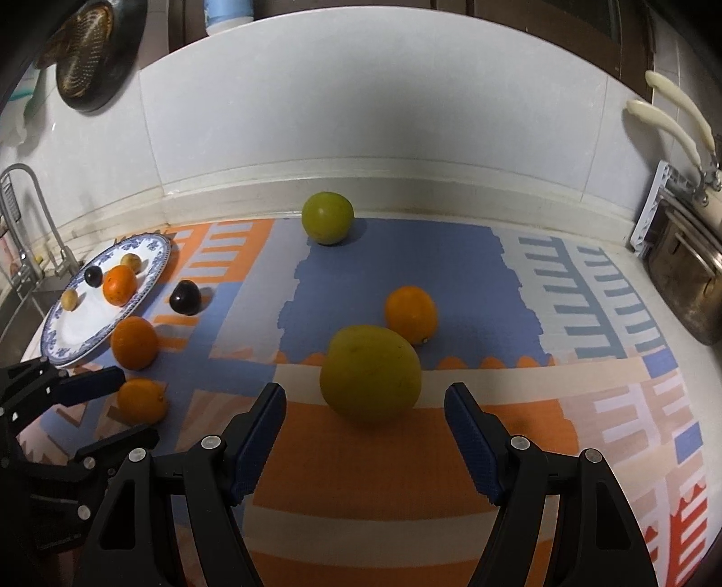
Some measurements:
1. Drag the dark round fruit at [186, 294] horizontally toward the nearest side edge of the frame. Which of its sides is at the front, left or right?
left
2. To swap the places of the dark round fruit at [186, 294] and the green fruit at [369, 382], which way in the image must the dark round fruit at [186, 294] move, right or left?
right
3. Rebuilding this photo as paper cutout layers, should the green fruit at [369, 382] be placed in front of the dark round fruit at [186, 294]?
yes
